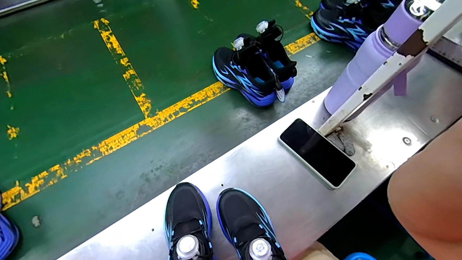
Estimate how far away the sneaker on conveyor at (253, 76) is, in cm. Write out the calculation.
Edges: (224, 46), (263, 107)
Physical span ≈ 17.7 cm
Span in pixels = √((263 - 224)² + (107 - 46)²) = 72 px
Focal length ≈ 200 px
Distance = focal length · physical span / span in pixels = 200 · 17.7 / 72 = 49.2 cm
